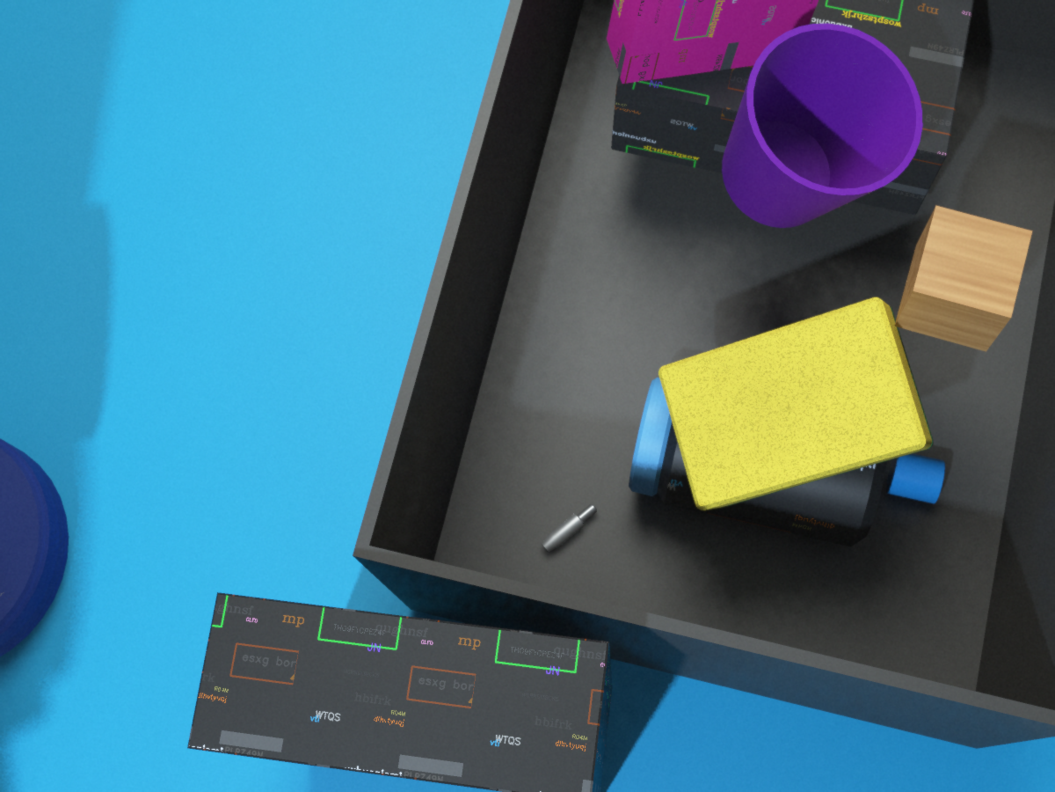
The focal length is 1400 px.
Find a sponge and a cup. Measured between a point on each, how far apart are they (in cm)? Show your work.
Sponge: pixel (795, 405), depth: about 64.3 cm
Cup: pixel (819, 125), depth: about 68.2 cm
Offset across the image: about 13.8 cm
Depth offset = 68.2 - 64.3 = 3.9 cm
Straight-line distance = sqrt(offset across the image^2 + depth offset^2) = sqrt(13.8^2 + 3.9^2) = 14.3 cm
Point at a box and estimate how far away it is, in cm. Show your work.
Location: (403, 696)
Edge pixels: (393, 776), (413, 617)
Apparent span = sqrt((413 - 393)^2 + (776 - 617)^2) = 160 px
Real span: about 5.8 cm
Depth = focal length * real span / apparent span = 1400 * 5.8 / 160 = 50.8 cm
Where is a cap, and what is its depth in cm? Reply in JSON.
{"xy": [916, 477], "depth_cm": 72.3}
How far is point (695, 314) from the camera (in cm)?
78.0
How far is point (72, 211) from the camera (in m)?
0.825
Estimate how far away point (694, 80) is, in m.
0.704
